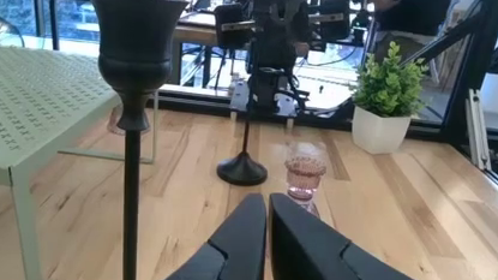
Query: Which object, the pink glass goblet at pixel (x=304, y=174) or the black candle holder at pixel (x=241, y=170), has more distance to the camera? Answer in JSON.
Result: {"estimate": "black candle holder"}
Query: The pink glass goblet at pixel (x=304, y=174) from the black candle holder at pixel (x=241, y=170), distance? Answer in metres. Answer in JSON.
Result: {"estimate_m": 0.176}
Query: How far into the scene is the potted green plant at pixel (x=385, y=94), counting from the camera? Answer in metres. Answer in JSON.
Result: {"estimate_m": 0.610}
